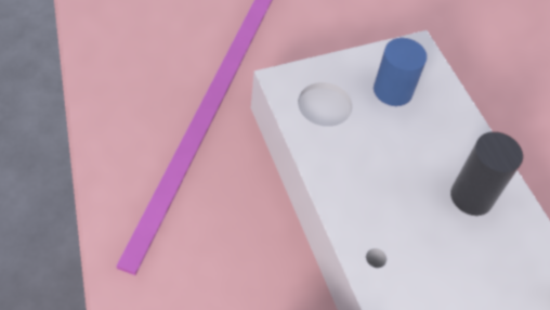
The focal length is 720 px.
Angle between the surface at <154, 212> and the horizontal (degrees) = 0
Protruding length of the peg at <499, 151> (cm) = 3.7
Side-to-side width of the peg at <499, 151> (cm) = 2.0
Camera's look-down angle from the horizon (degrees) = 57
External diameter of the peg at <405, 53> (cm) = 2.0
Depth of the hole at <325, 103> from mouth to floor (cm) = 0.5
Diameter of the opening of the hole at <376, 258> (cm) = 0.9
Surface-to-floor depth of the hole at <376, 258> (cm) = 1.5
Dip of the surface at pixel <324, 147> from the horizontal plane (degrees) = 0
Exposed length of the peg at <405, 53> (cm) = 2.8
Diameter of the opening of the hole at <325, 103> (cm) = 2.7
